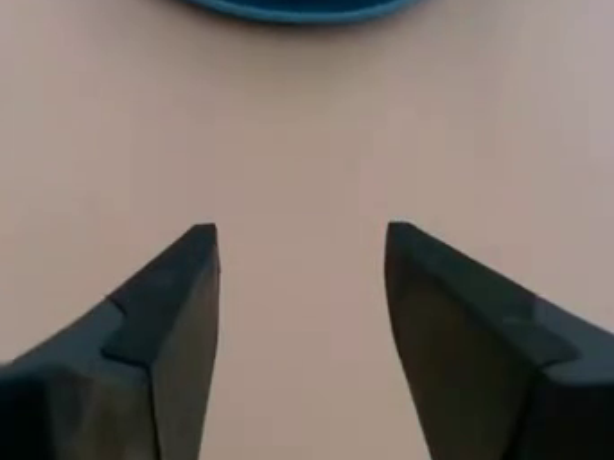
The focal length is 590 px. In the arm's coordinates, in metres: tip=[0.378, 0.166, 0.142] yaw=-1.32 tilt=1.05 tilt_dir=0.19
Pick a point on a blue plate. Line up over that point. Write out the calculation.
Blue plate: pixel (246, 2)
Where the gripper would land: (233, 452)
Gap right in the picture ≈ 0.002 m
Gap up in the picture ≈ 0.231 m
Picture right, in the arm's axes = (cos(yaw), sin(yaw)) = (cos(-1.32), sin(-1.32)) = (0.248, -0.969)
Picture up, in the arm's axes = (-sin(yaw), cos(yaw)) = (0.969, 0.248)
Move = gap right · picture right + gap up · picture up = 0.002 · (0.248, -0.969) + 0.231 · (0.969, 0.248) = (0.224, 0.055) m
Target = tip + move = (0.378, 0.166) + (0.224, 0.055) = (0.602, 0.221) m
Length of the move = √(0.224² + 0.055²) = 0.231 m
Lined up to begin with (within 0.02 m)? 0.231 ≥ 0.02, so no
